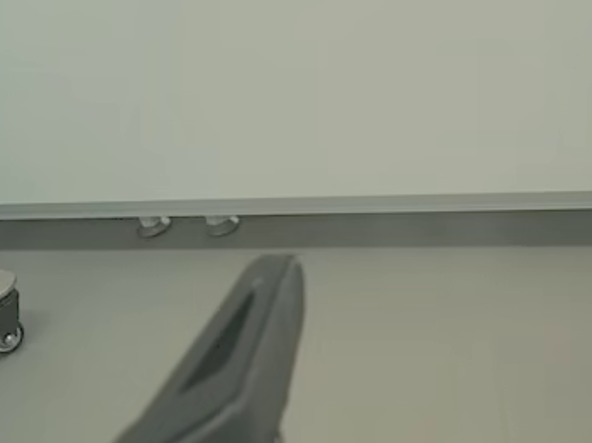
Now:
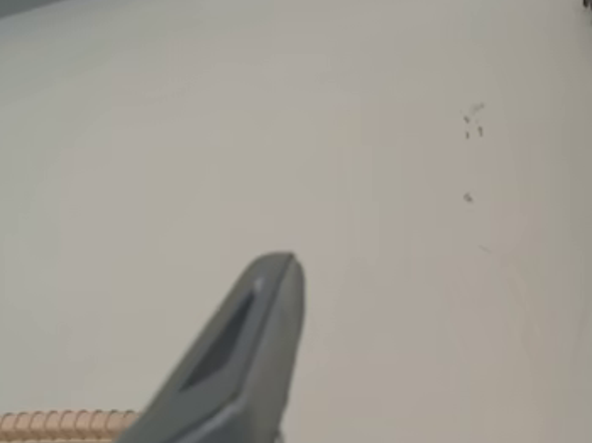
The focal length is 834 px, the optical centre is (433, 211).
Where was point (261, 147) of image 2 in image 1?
[447, 433]
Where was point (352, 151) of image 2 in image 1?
out of view
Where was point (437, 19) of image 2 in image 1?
out of view
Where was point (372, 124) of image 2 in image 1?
[549, 440]
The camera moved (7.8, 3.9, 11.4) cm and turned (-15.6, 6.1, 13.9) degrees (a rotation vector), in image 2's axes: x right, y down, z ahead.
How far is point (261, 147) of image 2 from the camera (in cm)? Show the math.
Same point in image 1: (447, 433)
Lens distortion: small
Without the rotation = (447, 433) rotated by (15.6, -6.1, -13.9) degrees = (384, 204)
Disparity in x = 384 - 261 = 123 px
Pixels from centre = 384 - 433 = -49 px
Depth = (focal length * move right - pixels from centre * move ahead) / disparity = (834 * 7.8 - (-49) * 11.4) / 123 = (6505.2 - (-558.6)) / 123 = 7063.8 / 123 = 57.4 cm
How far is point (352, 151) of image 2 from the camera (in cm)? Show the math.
Same point in image 1: out of view, so can't triangulate
Depth ~ 55.5 cm
